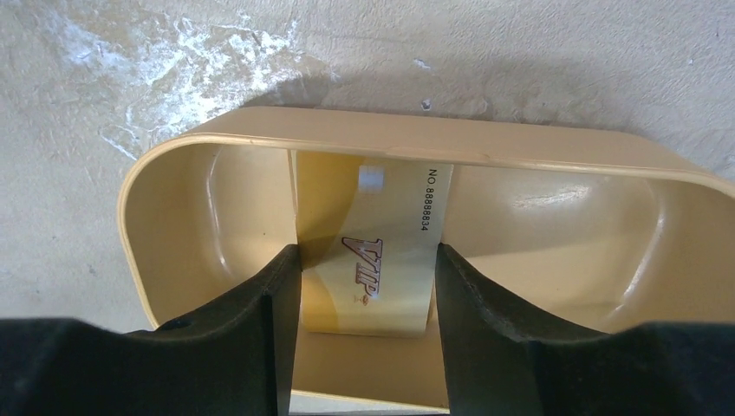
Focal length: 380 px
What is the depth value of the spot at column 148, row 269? about 12.4 centimeters
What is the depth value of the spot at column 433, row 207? about 13.2 centimeters
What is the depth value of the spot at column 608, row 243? about 14.2 centimeters
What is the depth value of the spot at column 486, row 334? about 8.0 centimeters
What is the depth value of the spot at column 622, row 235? about 13.9 centimeters
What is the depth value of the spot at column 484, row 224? about 14.3 centimeters
